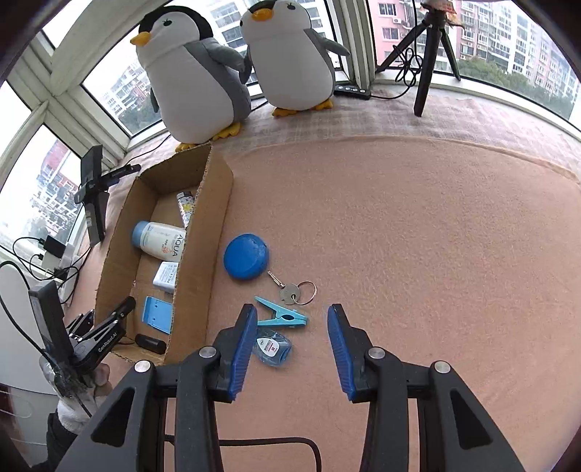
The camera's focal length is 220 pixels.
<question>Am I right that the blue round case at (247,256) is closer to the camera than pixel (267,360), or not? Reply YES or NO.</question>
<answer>NO</answer>
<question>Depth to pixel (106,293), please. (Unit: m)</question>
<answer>Close to 0.231 meters.</answer>
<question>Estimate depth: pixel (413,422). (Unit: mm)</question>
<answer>About 136 millimeters from the camera.</answer>
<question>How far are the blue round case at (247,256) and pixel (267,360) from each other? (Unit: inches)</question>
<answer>My estimate is 4.1 inches.</answer>
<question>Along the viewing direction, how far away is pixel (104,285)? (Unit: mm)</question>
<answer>229 millimeters or so.</answer>
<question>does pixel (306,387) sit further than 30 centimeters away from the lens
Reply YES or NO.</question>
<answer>NO</answer>
